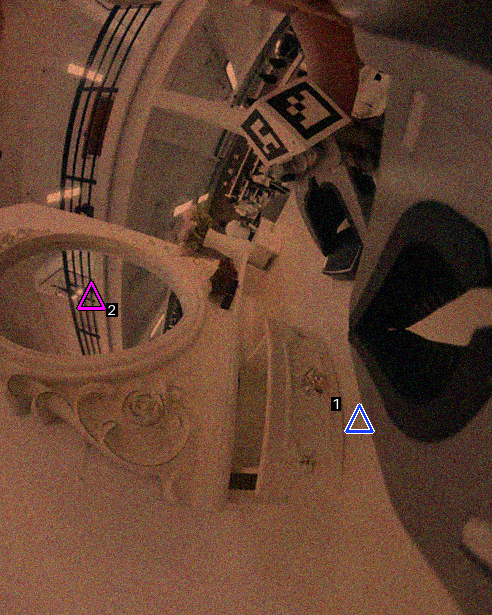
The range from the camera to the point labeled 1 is 0.4 ft.
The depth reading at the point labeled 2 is 10.8 ft.
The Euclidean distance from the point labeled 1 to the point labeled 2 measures 14.6 ft.
